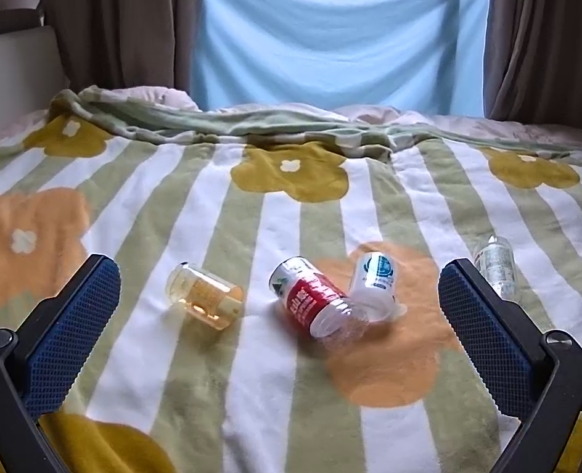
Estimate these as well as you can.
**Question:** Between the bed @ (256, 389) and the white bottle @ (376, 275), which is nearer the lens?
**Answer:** the bed

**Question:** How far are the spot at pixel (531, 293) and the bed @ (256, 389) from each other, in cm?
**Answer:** approximately 40.4 centimeters

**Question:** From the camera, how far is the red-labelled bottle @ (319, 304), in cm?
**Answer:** approximately 42.1 centimeters

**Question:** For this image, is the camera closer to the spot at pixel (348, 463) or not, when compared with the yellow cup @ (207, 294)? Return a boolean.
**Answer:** true

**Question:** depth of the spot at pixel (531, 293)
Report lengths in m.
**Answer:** approximately 0.479 meters

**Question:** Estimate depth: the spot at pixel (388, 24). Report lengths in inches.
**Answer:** approximately 44.7 inches

